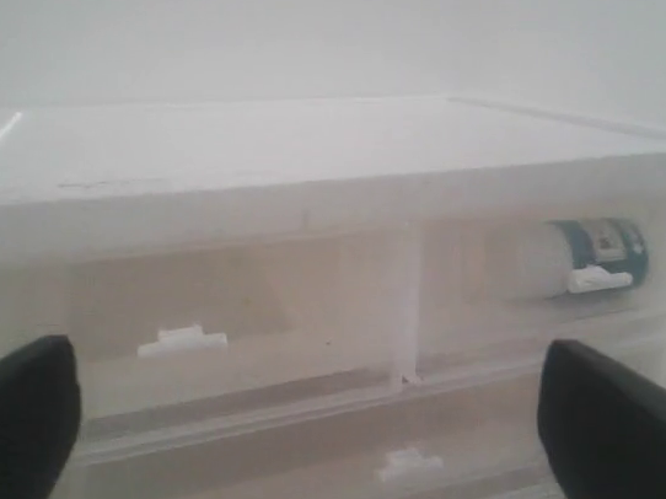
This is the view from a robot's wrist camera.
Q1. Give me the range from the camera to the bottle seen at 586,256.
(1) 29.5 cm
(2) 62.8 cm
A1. 1

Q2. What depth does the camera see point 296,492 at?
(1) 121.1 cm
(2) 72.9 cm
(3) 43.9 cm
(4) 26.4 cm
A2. 4

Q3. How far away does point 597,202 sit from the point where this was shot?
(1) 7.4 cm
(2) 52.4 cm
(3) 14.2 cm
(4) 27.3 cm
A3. 4

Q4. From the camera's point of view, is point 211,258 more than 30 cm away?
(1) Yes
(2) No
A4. 2

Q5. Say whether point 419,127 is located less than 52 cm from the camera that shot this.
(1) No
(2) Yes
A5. 2

